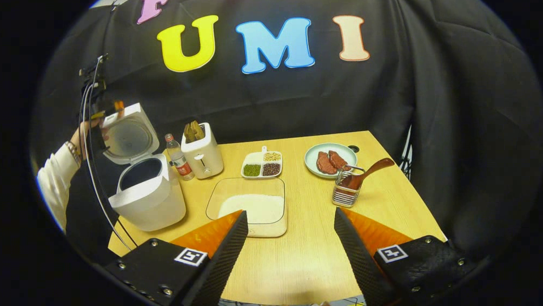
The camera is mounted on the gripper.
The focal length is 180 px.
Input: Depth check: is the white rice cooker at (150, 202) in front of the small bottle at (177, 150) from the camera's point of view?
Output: Yes.
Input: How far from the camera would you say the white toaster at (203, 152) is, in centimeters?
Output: 57.6 centimeters.
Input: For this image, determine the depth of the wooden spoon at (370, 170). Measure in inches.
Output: 14.9 inches.
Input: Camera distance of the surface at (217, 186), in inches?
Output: 23.6 inches.
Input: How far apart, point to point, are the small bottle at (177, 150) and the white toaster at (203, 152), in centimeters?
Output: 11.0 centimeters.
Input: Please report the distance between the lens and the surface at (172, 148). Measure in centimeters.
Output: 56.5 centimeters.
